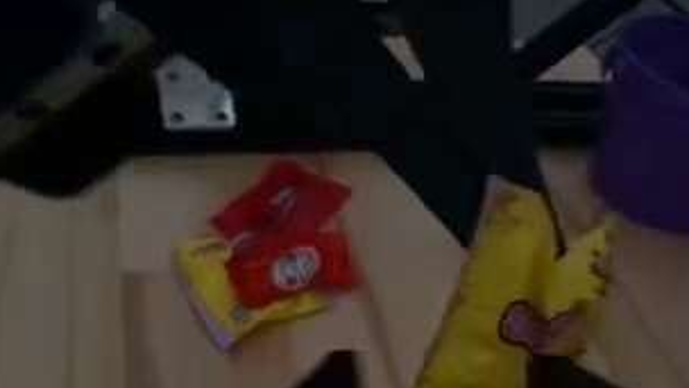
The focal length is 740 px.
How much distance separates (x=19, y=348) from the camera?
390 mm

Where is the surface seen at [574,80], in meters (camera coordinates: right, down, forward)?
(0.213, -0.104, 0.679)

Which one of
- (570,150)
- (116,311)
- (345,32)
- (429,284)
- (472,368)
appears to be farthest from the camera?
(570,150)

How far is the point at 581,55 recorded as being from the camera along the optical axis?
0.719m

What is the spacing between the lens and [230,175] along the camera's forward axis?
533 millimetres

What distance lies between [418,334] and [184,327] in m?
0.135

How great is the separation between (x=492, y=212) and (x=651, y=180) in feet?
1.556

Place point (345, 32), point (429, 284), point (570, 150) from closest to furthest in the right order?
point (345, 32), point (429, 284), point (570, 150)

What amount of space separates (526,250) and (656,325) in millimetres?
412

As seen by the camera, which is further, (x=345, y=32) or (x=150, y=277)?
(x=150, y=277)

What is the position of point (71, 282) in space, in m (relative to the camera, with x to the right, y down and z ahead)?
(-0.157, 0.052, 0.432)

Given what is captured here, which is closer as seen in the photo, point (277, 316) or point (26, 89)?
point (26, 89)

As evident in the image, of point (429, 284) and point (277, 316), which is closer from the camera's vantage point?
point (277, 316)

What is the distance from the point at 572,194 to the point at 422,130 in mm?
489

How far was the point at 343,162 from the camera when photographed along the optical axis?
0.564 m

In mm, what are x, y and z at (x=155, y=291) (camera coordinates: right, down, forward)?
(-110, 58, 435)

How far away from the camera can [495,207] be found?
0.338 feet

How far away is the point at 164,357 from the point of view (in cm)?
39.7

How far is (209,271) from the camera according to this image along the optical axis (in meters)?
0.441

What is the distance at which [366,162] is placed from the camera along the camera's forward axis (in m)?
0.568

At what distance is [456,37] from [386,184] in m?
0.438

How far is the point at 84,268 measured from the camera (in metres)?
0.442

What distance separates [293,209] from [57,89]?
0.347 meters
